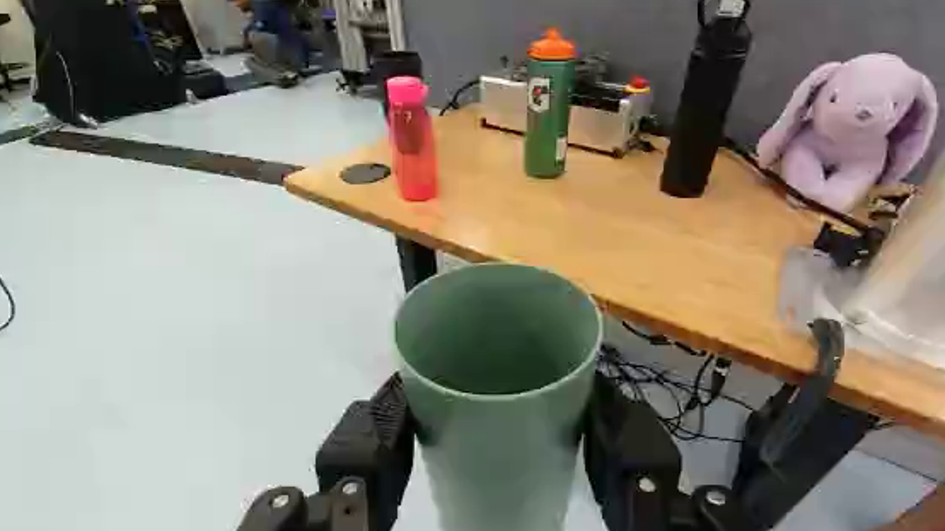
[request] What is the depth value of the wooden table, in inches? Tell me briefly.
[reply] It's about 21.4 inches away.
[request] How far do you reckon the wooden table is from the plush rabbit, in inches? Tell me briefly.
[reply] Close to 12.9 inches.
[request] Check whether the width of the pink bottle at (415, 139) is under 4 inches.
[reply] yes
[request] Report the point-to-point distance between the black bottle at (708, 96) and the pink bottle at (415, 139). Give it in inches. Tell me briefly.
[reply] About 16.4 inches.
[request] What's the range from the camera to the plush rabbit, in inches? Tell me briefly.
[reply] 21.5 inches.
